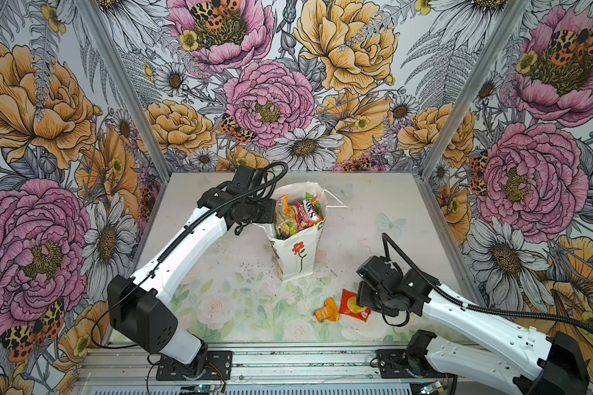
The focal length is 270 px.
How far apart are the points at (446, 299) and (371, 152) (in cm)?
78.8
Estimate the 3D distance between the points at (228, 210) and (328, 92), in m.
0.665
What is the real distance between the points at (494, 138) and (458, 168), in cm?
19.8
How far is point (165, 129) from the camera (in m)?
1.081
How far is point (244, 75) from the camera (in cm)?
92.9
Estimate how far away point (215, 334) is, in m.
0.806
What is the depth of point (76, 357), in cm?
72.6
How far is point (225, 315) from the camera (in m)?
0.840
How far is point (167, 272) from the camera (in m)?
0.444
